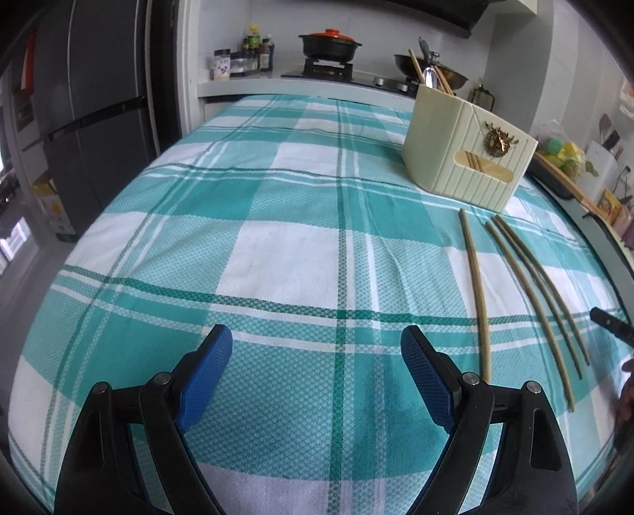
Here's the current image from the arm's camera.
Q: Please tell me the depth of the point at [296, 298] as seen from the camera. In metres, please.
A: 0.149 metres.
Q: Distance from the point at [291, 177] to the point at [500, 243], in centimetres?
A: 24.3 centimetres.
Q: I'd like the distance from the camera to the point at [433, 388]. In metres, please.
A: 0.076 metres.
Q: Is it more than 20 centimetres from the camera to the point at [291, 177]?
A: Yes.
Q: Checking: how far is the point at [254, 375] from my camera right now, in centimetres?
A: 11.3 centimetres.
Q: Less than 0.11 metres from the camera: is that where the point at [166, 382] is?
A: Yes.
